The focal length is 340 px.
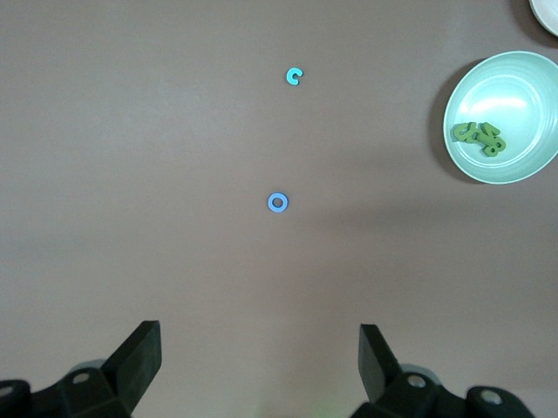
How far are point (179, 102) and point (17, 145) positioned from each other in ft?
0.92

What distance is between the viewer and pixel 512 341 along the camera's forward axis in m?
0.63

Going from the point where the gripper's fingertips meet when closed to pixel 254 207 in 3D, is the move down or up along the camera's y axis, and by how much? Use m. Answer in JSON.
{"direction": "up", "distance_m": 0.071}

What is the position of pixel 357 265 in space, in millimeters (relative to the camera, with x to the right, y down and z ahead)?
(135, 93, 599)

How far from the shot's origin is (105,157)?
1.832 ft

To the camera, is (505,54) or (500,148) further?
(500,148)

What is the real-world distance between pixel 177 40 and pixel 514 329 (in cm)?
77.7

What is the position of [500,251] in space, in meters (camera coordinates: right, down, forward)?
(0.387, 0.068, 0.592)

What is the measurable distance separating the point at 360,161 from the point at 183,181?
0.974 feet

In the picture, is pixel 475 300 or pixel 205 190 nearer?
pixel 205 190

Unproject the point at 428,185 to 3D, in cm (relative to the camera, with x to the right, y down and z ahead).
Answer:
(24.7, -4.7, 56.6)

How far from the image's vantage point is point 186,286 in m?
0.61

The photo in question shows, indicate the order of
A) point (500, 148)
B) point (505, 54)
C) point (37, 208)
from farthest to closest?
point (37, 208) → point (500, 148) → point (505, 54)

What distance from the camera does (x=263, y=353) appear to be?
64.2cm

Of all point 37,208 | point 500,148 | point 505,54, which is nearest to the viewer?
point 505,54

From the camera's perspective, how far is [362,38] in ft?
1.69

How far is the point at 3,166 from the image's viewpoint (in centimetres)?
56.3

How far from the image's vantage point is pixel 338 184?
56.7 cm

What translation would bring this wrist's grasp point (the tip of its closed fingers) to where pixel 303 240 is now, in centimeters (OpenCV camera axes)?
(4.9, -1.3, 42.6)

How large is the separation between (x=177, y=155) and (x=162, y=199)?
0.265 ft

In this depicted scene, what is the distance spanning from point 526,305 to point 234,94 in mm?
641

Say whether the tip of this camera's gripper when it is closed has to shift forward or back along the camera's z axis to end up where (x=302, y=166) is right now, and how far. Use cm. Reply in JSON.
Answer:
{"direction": "forward", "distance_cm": 39.6}

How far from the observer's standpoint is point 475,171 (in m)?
0.54

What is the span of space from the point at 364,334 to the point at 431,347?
592 mm

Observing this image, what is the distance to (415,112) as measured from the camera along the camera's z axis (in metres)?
0.54

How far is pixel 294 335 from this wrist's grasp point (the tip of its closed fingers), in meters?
0.50

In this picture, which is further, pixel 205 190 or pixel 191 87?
pixel 205 190
